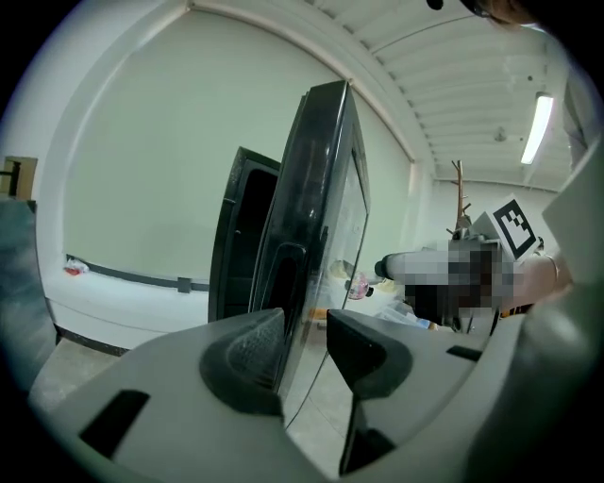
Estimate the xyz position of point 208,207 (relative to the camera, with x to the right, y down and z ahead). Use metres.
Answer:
(-0.545, -0.183, 0.712)

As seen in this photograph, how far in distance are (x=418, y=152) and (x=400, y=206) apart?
1.117 meters

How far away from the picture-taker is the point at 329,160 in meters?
0.101

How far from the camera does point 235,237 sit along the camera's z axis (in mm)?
264

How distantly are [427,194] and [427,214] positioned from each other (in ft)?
1.310

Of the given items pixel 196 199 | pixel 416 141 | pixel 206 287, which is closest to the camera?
pixel 196 199

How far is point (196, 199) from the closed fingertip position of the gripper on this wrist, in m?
0.869

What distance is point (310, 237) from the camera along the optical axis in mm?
103

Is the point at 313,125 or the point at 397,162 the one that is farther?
the point at 397,162

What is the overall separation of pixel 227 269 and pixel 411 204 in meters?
2.703

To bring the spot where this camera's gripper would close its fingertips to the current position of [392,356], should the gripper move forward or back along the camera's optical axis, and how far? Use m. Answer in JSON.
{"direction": "back", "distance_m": 0.063}

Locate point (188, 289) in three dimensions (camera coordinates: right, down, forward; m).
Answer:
(-0.719, 0.311, 0.716)

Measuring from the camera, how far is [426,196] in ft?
6.792

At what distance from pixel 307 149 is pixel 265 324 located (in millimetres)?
129

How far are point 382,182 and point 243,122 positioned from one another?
1.585 metres

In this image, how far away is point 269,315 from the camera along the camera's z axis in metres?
0.087

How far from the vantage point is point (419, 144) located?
68.28 inches

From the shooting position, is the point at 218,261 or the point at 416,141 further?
the point at 416,141

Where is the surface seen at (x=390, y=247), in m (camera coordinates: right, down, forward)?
(1.280, 0.126, 1.938)

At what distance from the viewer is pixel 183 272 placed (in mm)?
691

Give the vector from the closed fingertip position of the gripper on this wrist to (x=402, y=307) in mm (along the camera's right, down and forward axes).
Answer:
(1412, 932, 1602)

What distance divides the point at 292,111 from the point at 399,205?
75.71 inches

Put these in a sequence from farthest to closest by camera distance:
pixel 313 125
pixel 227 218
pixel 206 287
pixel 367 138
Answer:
pixel 367 138 > pixel 206 287 > pixel 227 218 > pixel 313 125

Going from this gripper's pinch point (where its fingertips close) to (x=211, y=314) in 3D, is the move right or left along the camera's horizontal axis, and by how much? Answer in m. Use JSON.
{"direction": "left", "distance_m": 0.207}

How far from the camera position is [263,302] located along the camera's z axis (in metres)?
0.106

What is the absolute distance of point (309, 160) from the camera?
10.1 cm
